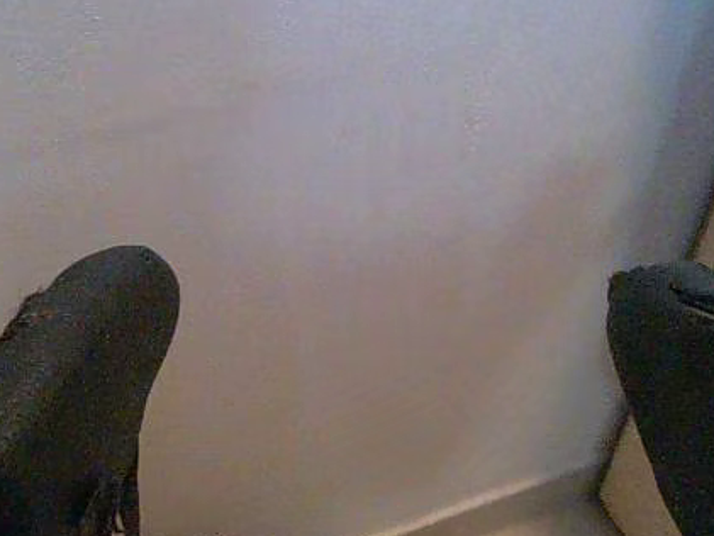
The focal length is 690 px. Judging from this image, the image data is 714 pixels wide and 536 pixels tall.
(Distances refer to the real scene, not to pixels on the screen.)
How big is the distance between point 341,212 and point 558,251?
8.22 inches

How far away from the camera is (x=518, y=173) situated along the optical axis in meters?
0.50

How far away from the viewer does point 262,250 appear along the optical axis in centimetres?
47.1

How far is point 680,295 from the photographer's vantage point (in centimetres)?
8.7

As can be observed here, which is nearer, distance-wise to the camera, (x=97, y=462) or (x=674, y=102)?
(x=97, y=462)

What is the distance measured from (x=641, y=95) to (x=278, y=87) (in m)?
0.27

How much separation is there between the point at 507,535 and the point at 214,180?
2.271 feet

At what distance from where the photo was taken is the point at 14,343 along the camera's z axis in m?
0.07

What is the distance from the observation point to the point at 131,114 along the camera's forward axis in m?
0.37

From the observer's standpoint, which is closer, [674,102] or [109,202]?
[109,202]

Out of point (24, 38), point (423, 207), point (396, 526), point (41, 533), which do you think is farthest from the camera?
point (396, 526)

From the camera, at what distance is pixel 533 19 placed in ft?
1.37

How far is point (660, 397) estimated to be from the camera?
90mm

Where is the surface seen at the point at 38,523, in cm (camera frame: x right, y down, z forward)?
(-2.9, 2.4, 6.4)

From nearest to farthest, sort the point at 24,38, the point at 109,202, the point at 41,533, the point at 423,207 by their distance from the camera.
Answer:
the point at 41,533 → the point at 24,38 → the point at 109,202 → the point at 423,207

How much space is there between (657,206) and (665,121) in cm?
8.8

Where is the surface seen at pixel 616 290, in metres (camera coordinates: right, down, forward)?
(0.038, 0.003, 0.103)

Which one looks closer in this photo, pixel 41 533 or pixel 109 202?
pixel 41 533

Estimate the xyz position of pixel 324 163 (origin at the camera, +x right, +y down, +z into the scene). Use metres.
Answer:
(-0.020, -0.066, 0.440)

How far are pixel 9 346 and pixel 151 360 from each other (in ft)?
0.07

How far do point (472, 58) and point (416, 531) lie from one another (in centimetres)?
62.5

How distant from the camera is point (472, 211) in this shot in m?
0.51

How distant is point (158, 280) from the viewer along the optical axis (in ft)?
0.32
